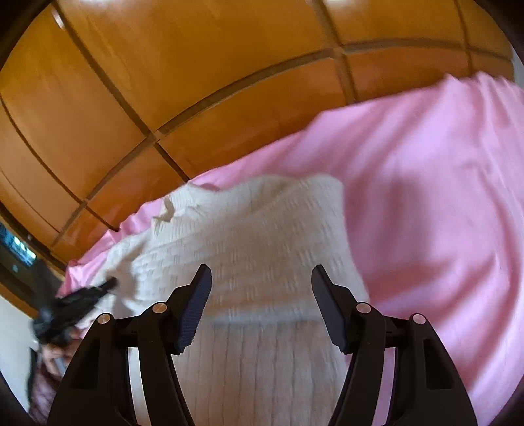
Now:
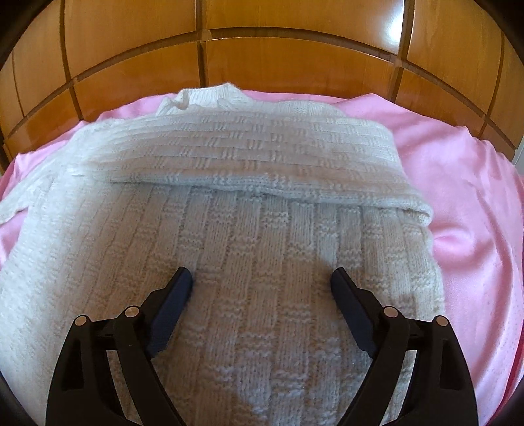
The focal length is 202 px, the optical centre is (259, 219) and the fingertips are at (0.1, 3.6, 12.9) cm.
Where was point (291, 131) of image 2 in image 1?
[243, 238]
